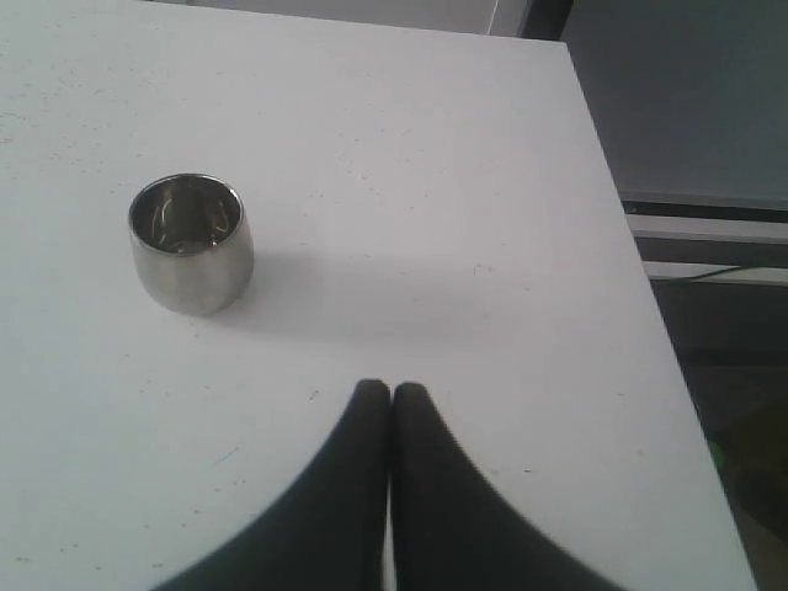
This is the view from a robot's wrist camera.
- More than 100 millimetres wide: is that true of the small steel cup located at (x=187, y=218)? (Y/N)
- N
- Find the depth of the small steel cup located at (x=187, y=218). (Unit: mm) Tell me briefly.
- Looks like 410 millimetres.
